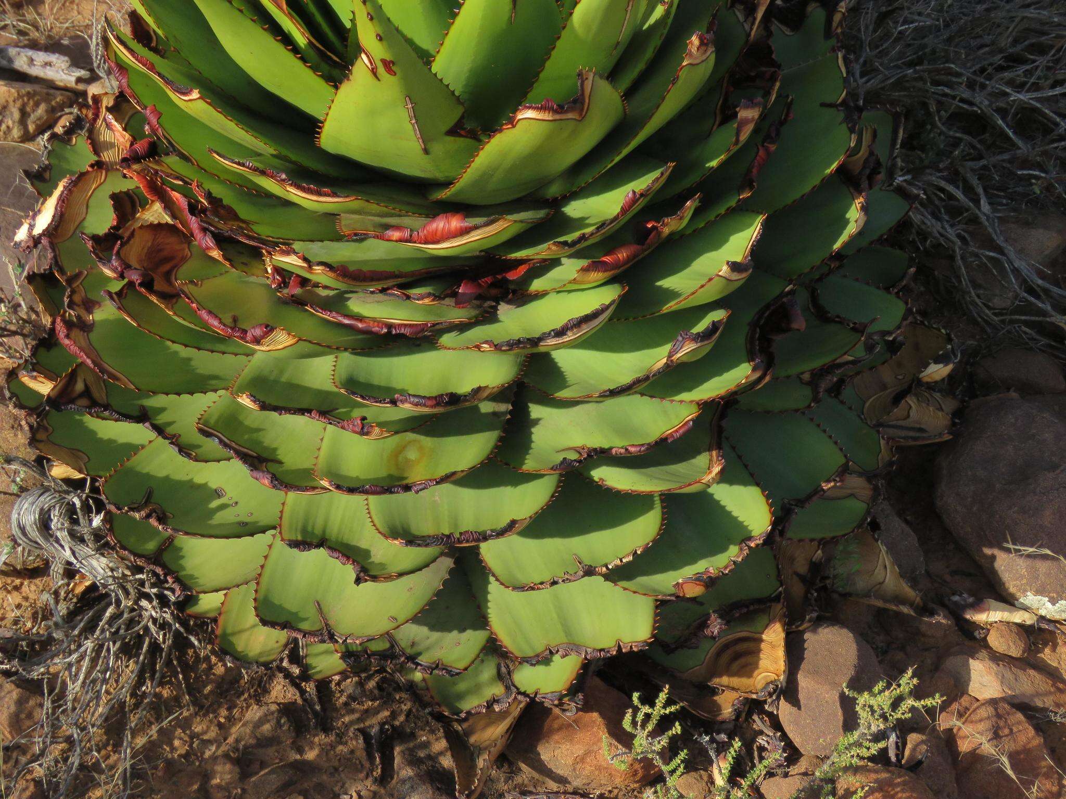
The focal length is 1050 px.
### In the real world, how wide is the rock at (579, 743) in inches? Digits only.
4

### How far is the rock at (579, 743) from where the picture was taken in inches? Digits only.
29

